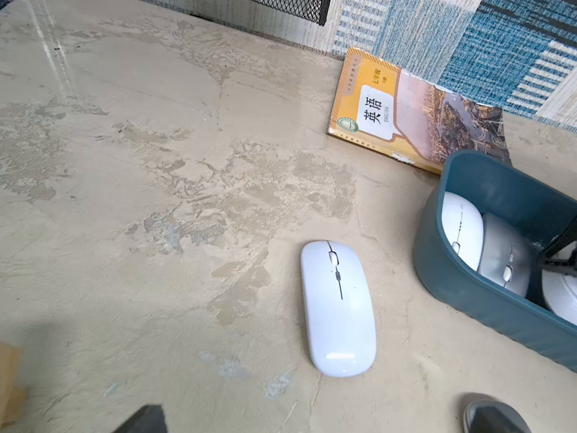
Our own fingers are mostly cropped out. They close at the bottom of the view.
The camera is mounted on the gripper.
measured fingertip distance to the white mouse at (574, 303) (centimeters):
29.9
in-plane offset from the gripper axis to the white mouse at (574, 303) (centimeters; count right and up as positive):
[22.7, -9.1]
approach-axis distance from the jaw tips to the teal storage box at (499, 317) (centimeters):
16.4
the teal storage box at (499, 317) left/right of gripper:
right
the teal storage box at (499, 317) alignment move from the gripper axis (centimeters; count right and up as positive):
[15.9, -10.2]
